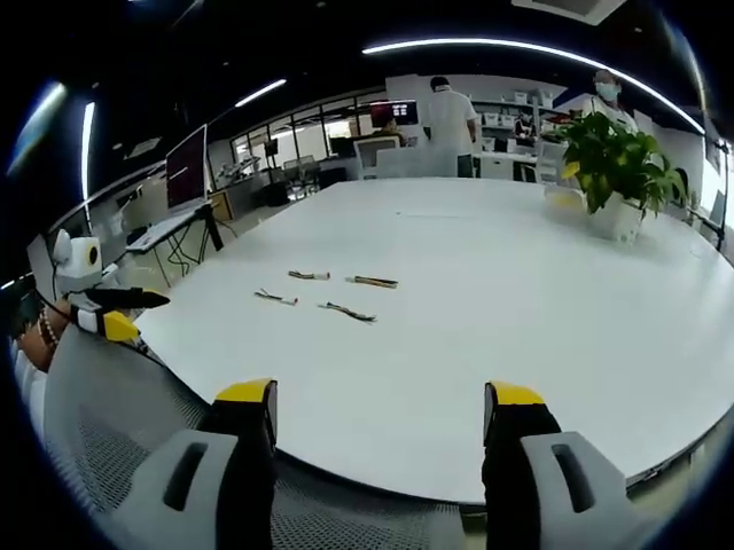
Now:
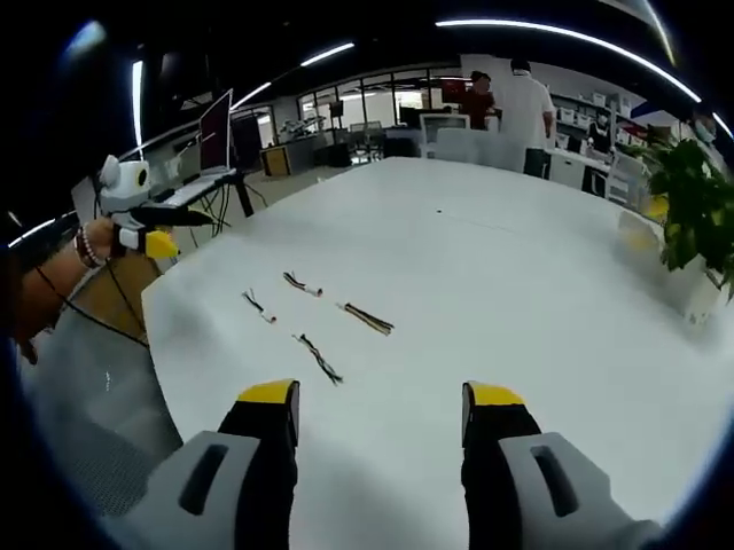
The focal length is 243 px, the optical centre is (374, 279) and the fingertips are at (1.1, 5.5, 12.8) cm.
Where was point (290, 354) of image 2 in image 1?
[319, 321]
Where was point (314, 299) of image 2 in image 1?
[324, 282]
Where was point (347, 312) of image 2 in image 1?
[357, 283]
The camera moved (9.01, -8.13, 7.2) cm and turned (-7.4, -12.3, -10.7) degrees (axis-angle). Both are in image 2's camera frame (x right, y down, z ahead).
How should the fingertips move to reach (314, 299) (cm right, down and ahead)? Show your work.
Same point in image 1: (324, 282)
Lens distortion: small
Without the rotation = (324, 282) rotated by (7.4, 12.3, 10.7) degrees = (380, 246)
Disparity in x = 380 - 314 = 66 px
Pixels from centre = 380 - 374 = 6 px
Depth = (focal length * move right - pixels from centre * move ahead) / disparity = (243 * 9.01 - 6 * 7.2) / 66 = (2189.43 - 43.2) / 66 = 2146.23 / 66 = 32.5 cm
Right of the camera ~ -8.2 cm
Down from the camera ~ 2.7 cm
From the fingertips = (right, down, depth) - fingertips = (-8.2, 2.7, 32.5) - (1.1, 5.5, 12.8) = (-9.3, -2.8, 19.7) cm
If I closed now, would that point be between the fingertips? no
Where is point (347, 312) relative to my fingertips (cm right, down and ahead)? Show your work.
Same point in image 1: (357, 283)
Lens distortion: small
Without the rotation = (357, 283) rotated by (7.4, 12.3, 10.7) degrees = (412, 253)
Disparity in x = 412 - 347 = 65 px
Pixels from centre = 412 - 374 = 38 px
Depth = (focal length * move right - pixels from centre * move ahead) / disparity = (243 * 9.01 - 38 * 7.2) / 65 = (2189.43 - 273.6) / 65 = 1915.83 / 65 = 29.5 cm
Right of the camera = (x - centre x) * depth / focal length = (347 - 374) * 29.5 / 243 = -3.3 cm
Down from the camera = (y - centre y) * depth / focal length = (312 - 279) * 29.5 / 243 = 4.0 cm
From the fingertips = (right, down, depth) - fingertips = (-3.3, 4.0, 29.5) - (1.1, 5.5, 12.8) = (-4.4, -1.5, 16.7) cm
If I closed now, would that point be between the fingertips? no
